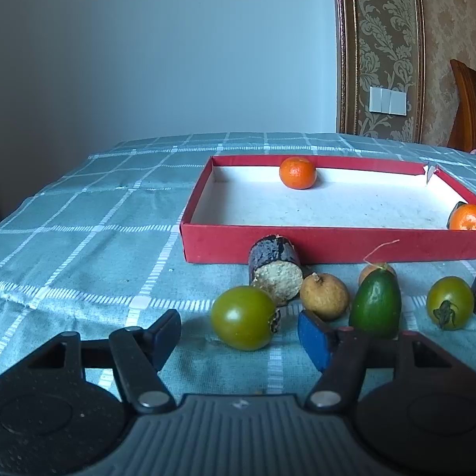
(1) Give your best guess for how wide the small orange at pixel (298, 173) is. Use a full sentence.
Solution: Width-wise, the small orange at pixel (298, 173) comes in at 0.044 meters.
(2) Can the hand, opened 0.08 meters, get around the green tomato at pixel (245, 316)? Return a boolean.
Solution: true
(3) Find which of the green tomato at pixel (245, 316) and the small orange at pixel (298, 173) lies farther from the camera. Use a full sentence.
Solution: Seen from the camera, of the green tomato at pixel (245, 316) and the small orange at pixel (298, 173) the further one is the small orange.
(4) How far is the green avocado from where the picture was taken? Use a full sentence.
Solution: From the look of it, the green avocado is 0.145 meters from the camera.
